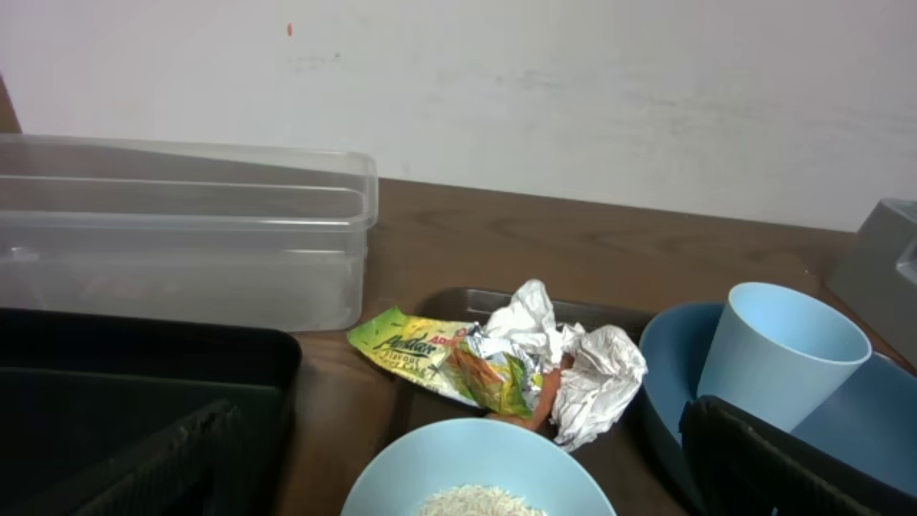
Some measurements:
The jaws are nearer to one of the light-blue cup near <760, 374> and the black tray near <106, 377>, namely the light-blue cup.
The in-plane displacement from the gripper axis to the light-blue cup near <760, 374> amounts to 0.173 m to the right and 0.105 m down.
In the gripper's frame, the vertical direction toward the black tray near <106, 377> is down.
